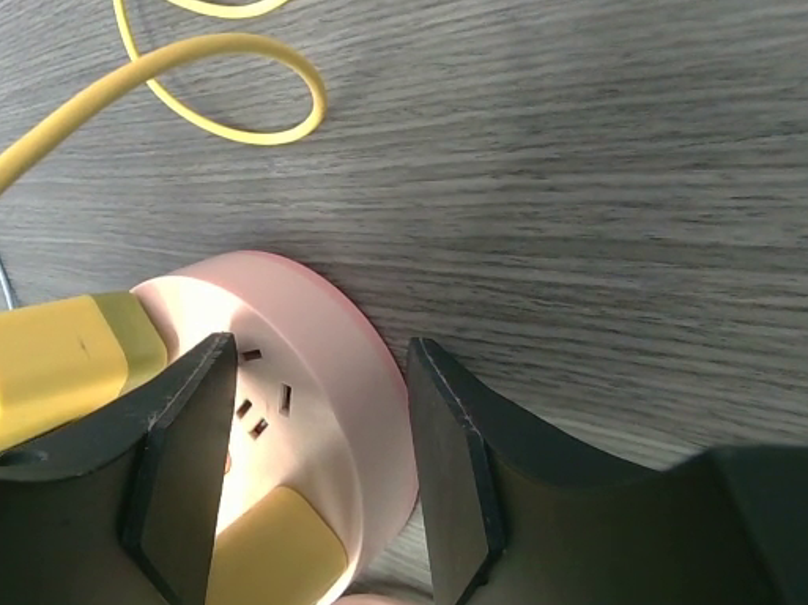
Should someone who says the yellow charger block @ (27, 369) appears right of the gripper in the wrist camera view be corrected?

Yes.

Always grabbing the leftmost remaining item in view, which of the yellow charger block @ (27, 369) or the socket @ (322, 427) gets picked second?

The socket.

